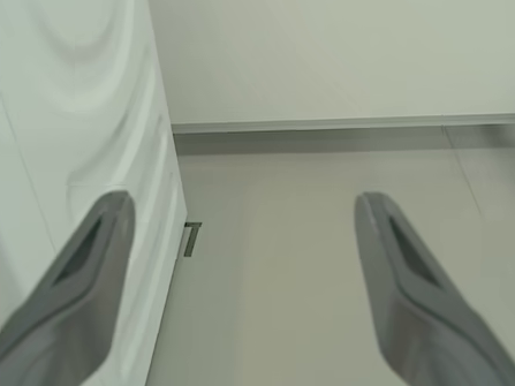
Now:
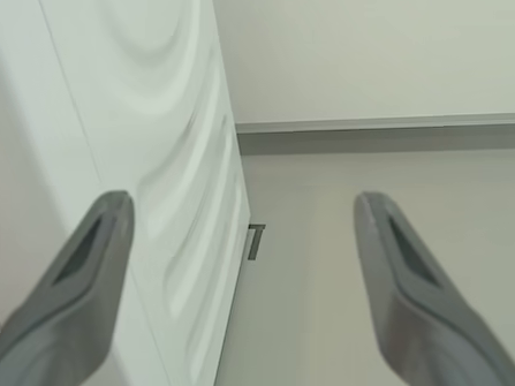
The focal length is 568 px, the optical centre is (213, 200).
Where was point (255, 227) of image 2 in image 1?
[191, 225]
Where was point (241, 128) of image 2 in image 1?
[176, 128]
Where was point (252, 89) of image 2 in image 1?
[183, 89]
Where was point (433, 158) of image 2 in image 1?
[363, 158]
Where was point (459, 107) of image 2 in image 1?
[385, 110]
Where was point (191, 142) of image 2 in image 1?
[125, 139]
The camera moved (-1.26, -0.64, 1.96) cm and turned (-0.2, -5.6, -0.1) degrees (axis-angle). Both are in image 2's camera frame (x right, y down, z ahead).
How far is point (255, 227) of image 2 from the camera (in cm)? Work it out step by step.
Match in image 1: (191, 225)
Lens distortion: small
With the camera's turn undone = (191, 225) rotated by (0.2, 5.6, 0.1) degrees = (247, 223)
Shift in x = 247 - 255 = -8 px, too small to triangulate
Estimated depth: about 96.9 cm
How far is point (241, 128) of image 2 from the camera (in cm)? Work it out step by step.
Match in image 1: (176, 128)
Lens distortion: small
With the camera's turn undone = (176, 128) rotated by (0.2, 5.6, 0.1) degrees = (232, 126)
Shift in x = 232 - 241 = -9 px, too small to triangulate
Estimated depth: about 108.3 cm
